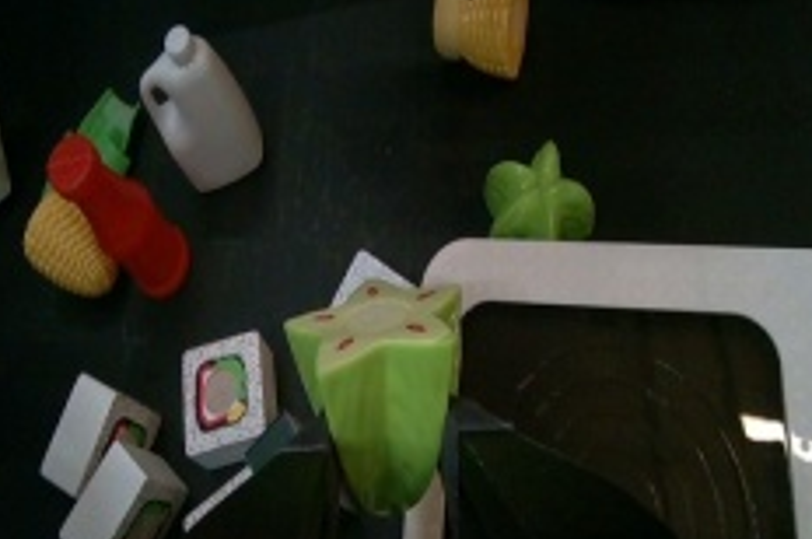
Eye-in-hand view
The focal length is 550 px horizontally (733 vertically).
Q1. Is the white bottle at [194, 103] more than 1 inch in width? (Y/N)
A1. Y.

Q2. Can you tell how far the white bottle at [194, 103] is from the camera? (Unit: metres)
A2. 0.232 metres.

